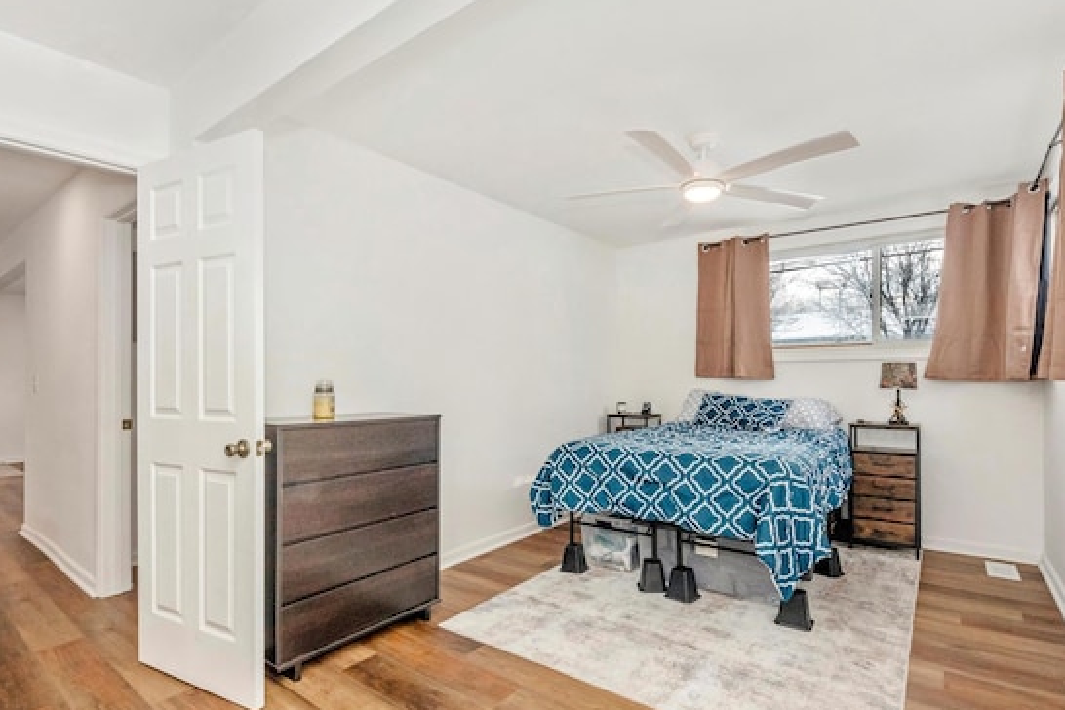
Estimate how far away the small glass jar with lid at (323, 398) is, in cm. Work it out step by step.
Opposite edges: (323, 379), (323, 421)
Real span ≈ 19.6 cm
Span in pixels = 421 - 379 = 42 px
Focal length ≈ 590 px
Depth = focal length × real span / span in pixels = 590 × 19.6 / 42 = 275.3 cm
